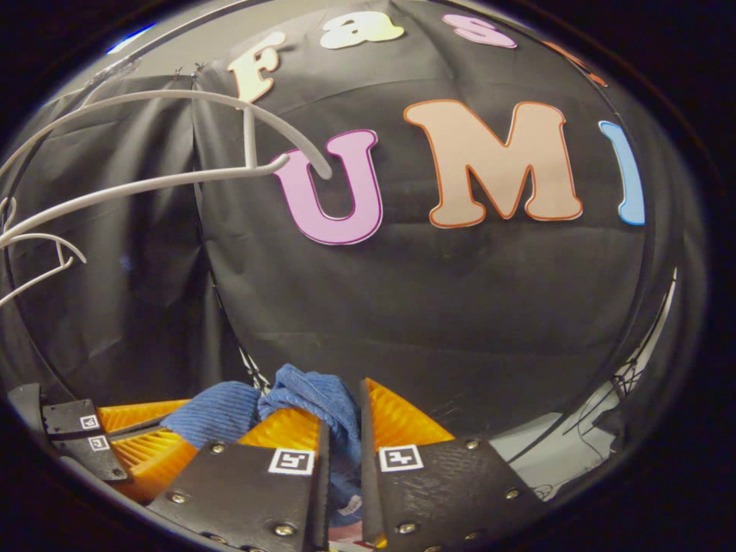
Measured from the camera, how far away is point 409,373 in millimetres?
549

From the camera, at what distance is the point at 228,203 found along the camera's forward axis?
1.889ft

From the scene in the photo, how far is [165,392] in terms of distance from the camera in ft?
1.435

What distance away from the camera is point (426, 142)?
38.5 cm

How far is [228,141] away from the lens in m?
0.524

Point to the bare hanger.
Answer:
[172, 179]

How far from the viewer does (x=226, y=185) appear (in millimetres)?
562

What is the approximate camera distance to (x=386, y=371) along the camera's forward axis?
0.565 meters

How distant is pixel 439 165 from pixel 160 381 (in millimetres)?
908

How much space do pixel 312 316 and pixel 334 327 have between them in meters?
0.063

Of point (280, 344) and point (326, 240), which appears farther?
point (280, 344)

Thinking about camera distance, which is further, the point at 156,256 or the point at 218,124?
the point at 218,124

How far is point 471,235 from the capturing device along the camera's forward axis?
42.9 cm

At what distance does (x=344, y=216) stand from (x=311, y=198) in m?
0.094

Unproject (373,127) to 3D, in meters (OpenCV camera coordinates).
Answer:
(0.020, -0.336, 0.404)

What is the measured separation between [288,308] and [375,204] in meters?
0.354

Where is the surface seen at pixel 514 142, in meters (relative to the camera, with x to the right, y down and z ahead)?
(0.281, -0.281, 0.328)

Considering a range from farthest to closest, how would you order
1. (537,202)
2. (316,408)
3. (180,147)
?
(180,147)
(537,202)
(316,408)
